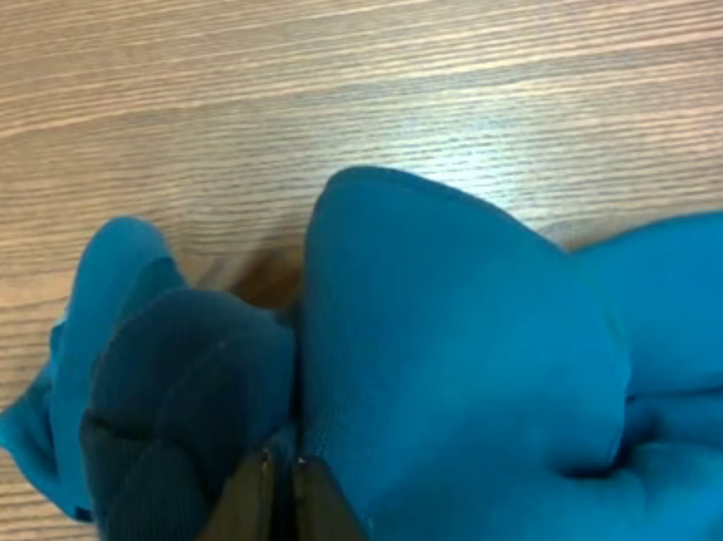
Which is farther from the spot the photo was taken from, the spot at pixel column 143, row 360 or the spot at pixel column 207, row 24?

spot at pixel column 207, row 24

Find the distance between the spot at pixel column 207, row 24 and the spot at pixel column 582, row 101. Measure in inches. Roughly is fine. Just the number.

9

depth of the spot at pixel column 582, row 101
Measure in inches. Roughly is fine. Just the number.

14

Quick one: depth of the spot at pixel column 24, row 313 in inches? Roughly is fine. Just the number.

13

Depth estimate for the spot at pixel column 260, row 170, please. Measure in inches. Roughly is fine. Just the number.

13

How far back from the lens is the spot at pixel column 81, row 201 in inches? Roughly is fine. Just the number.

13

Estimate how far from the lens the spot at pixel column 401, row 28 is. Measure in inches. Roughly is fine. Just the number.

14

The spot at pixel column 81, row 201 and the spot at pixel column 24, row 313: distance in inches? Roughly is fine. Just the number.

3

